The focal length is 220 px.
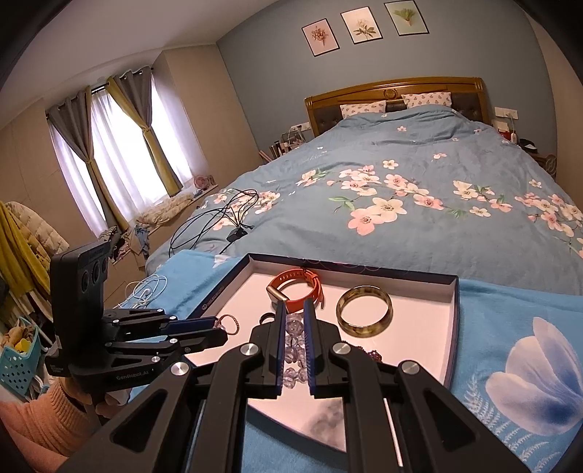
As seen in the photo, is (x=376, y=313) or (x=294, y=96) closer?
(x=376, y=313)

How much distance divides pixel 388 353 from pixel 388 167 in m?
0.707

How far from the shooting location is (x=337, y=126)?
168.9 centimetres

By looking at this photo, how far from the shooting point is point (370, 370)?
6.2 centimetres

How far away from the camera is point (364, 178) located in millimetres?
652

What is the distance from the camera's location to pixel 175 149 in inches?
87.17

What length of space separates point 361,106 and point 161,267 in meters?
1.967

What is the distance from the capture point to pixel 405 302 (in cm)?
22.0

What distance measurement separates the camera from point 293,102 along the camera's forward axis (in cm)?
210.6

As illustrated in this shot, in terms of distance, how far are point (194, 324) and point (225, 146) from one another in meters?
2.679

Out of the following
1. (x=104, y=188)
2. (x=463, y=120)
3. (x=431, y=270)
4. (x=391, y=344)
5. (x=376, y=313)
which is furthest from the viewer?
(x=104, y=188)

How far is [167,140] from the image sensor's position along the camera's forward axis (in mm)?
2098

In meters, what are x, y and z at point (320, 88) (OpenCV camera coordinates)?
(0.282, -1.694, 1.851)

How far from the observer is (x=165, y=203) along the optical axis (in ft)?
6.855

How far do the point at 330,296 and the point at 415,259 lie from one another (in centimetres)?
20.3

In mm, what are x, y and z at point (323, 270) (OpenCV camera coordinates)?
(39, 23, 282)

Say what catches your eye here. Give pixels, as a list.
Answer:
- clear crystal bead bracelet (294, 349)

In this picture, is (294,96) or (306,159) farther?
(294,96)
